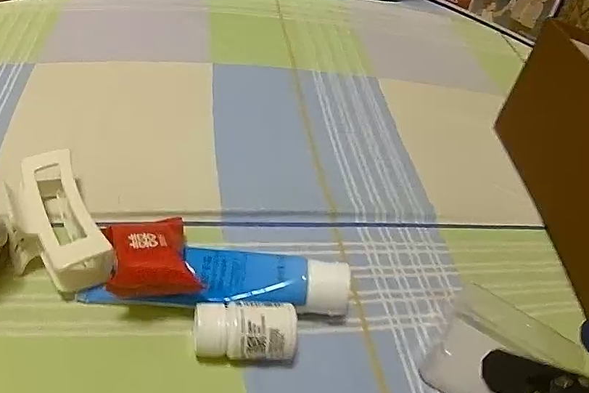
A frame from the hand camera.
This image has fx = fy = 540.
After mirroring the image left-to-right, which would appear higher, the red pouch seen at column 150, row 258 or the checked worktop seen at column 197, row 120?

the checked worktop

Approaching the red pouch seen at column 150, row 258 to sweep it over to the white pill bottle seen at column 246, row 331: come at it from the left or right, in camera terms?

left

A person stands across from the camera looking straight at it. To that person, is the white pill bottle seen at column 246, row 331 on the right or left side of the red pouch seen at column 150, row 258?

left

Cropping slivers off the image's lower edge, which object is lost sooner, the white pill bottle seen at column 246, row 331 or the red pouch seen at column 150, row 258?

the white pill bottle

